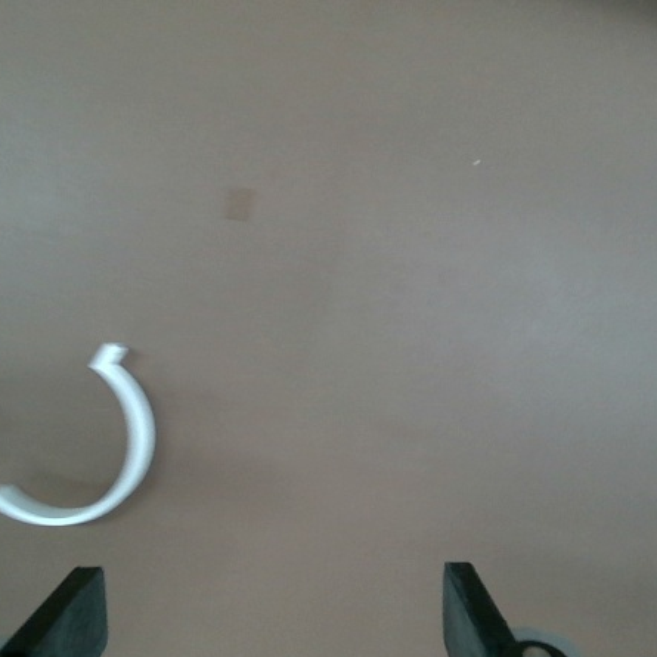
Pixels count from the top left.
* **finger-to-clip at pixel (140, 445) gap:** 38 centimetres
